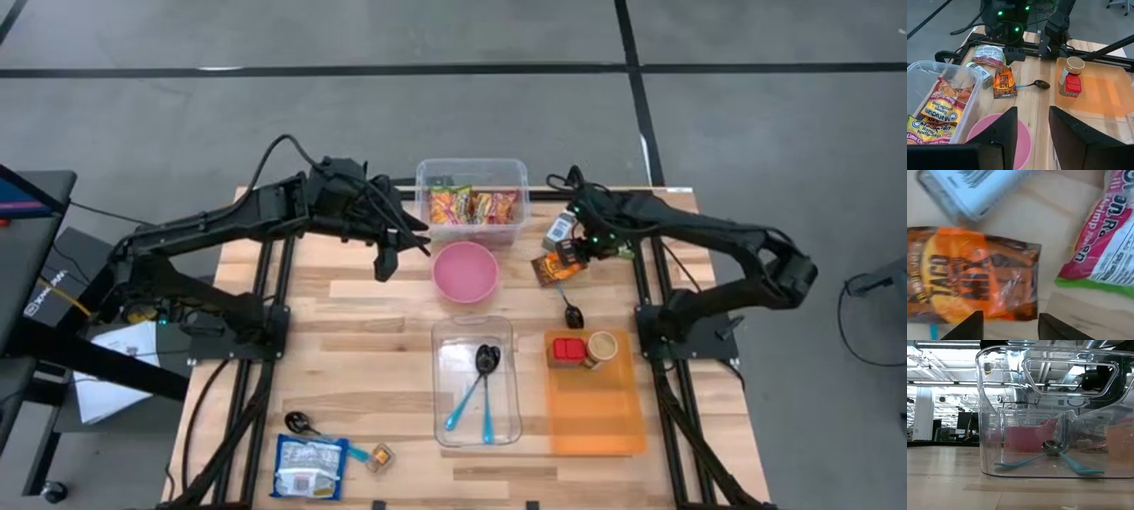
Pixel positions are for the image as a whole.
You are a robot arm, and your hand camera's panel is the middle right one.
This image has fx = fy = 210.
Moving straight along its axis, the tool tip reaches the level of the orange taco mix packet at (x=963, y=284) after 5 centimetres.
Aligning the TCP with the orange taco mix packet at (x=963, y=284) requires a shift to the left.
